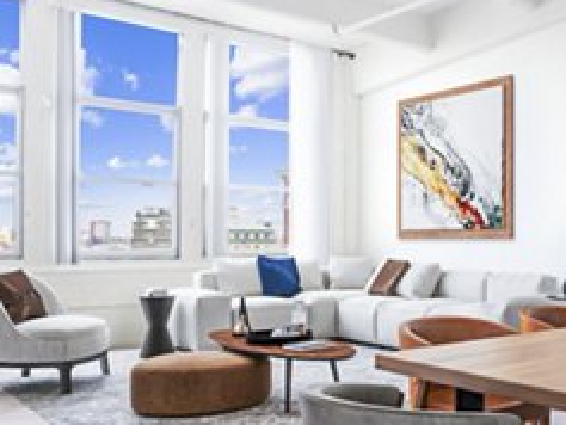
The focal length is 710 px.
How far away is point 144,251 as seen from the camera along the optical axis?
8.12 meters

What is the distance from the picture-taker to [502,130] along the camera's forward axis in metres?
7.09

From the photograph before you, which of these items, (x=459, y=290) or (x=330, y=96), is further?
(x=330, y=96)

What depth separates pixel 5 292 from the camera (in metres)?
5.82

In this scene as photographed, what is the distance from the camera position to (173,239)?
8.29 meters

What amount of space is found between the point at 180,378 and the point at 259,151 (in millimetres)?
4651

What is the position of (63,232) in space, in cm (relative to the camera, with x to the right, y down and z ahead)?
(-211, 20, 756)

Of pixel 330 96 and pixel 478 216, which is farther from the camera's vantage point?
pixel 330 96

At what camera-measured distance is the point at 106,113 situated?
7.98 metres

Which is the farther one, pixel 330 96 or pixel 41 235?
pixel 330 96

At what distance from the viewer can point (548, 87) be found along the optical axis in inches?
261

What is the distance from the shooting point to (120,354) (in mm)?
7115

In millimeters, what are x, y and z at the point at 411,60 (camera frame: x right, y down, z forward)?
(1542, -1787, 8182)

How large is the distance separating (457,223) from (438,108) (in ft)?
4.39

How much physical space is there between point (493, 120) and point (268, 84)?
299cm

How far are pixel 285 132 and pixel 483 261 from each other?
3081 mm

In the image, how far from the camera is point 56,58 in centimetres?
754

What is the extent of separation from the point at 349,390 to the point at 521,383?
467 mm

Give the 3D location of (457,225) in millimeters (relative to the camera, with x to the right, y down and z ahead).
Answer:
(1933, 145, 7573)

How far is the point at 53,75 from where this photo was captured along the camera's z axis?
753cm

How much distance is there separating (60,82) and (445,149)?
4.03 m
